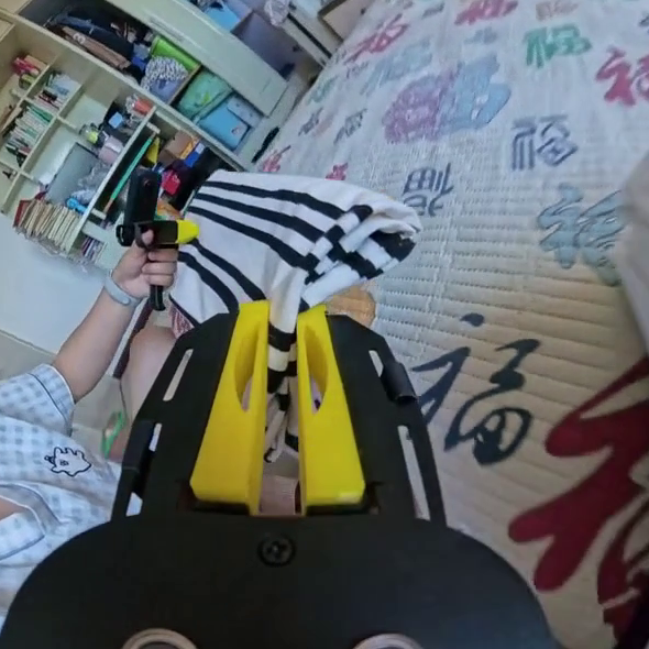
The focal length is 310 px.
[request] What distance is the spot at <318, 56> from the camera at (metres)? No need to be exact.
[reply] It's roughly 1.6 m from the lens.
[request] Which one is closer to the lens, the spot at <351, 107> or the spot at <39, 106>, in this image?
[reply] Closer: the spot at <351, 107>
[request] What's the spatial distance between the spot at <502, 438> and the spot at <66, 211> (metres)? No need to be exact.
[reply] Around 2.3 m.
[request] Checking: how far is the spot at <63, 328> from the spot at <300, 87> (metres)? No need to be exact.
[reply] My estimate is 2.9 m.
